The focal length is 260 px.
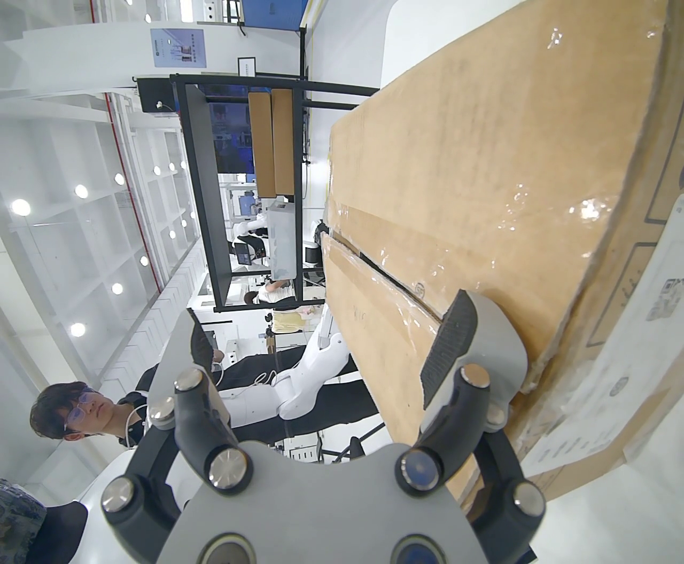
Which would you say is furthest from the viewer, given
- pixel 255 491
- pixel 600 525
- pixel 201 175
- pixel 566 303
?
pixel 201 175

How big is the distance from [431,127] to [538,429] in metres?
0.143

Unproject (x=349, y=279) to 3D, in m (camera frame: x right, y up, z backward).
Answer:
(0.012, -0.002, -0.285)

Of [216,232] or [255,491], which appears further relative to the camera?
[216,232]

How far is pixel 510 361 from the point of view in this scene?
75 mm

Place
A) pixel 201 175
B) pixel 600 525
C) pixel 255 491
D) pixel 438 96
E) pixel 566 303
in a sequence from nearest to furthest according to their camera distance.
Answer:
pixel 255 491 → pixel 566 303 → pixel 438 96 → pixel 600 525 → pixel 201 175

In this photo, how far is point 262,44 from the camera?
2648 millimetres

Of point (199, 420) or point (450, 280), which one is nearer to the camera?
point (199, 420)

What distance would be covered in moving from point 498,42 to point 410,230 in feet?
0.300

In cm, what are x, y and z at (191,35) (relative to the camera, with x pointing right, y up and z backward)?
(-157.4, 260.0, -255.8)

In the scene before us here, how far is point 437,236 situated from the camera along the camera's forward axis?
5.22 inches

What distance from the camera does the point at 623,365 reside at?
0.305ft

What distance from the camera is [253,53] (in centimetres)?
268.0

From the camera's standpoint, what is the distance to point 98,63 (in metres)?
2.502

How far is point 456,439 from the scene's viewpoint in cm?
6.1

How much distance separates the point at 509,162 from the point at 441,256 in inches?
2.01

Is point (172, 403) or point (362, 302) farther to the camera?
point (362, 302)

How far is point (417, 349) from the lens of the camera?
6.28 inches

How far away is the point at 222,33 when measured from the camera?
256.4cm

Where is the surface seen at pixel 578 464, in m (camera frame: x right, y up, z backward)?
(0.140, -0.108, -0.141)

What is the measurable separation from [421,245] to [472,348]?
81 mm

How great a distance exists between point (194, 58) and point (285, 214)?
10.420ft

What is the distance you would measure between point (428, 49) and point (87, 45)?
13.360 ft
